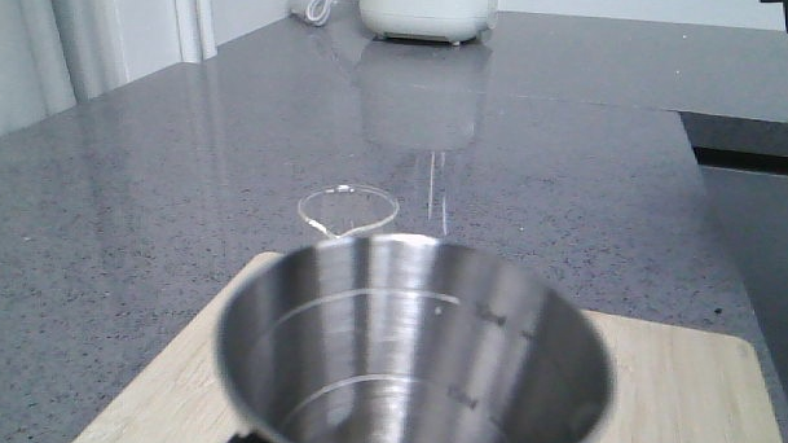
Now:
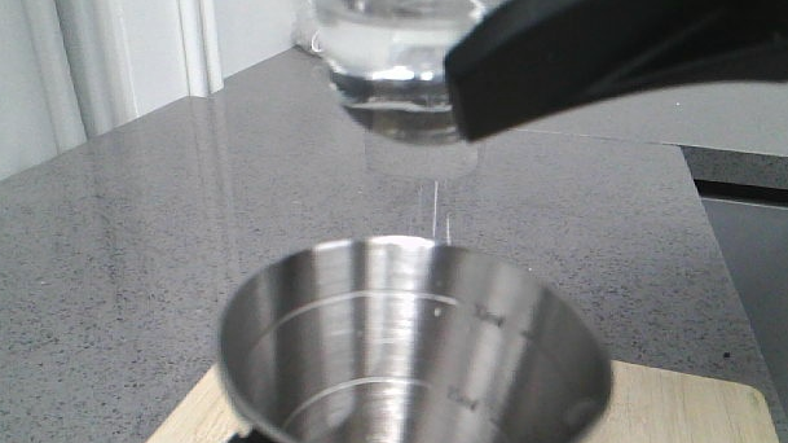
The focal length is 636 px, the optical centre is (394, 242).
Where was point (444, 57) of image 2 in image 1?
moved
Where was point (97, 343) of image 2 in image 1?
[81, 297]
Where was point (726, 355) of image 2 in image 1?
[717, 311]
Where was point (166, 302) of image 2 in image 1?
[152, 258]
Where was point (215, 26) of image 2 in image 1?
out of view
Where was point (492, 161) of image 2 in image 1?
[487, 126]
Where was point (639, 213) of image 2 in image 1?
[635, 176]
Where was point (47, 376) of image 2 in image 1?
[28, 327]
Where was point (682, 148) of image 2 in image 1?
[681, 114]
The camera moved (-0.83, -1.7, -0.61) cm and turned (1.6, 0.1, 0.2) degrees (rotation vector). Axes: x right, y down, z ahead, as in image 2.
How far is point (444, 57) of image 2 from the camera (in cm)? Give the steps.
Same point in image 1: it moved, so can't triangulate
Estimated depth ~ 10.5 cm
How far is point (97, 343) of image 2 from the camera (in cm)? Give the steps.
Same point in image 1: (81, 297)
Lens distortion: small
Corrected for the turn = (81, 297) rotated by (-1.6, -0.1, -0.2) degrees = (79, 316)
Shift in y = 316 - 343 = -27 px
Pixels from centre = 316 - 242 = 74 px
Depth = (focal length * move down - pixels from centre * move ahead) / shift = (636 * (-1.7) - 74 * (-0.61)) / (-27) = (-1081.2 - (-45.14)) / (-27) = -1036.06 / (-27) = 38.4 cm
